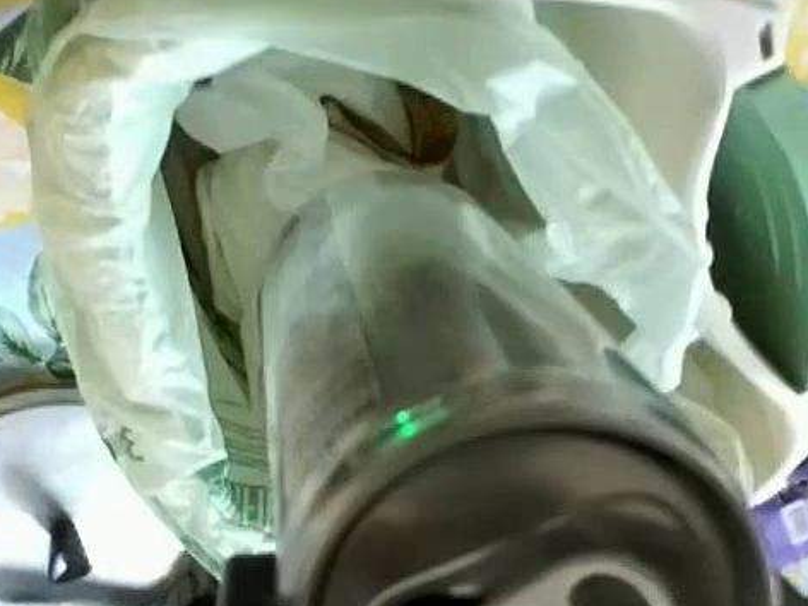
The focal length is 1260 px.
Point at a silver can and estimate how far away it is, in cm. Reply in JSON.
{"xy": [524, 576], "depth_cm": 13.2}
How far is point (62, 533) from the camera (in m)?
0.635
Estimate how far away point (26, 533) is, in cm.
63.6
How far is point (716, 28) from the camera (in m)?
0.325
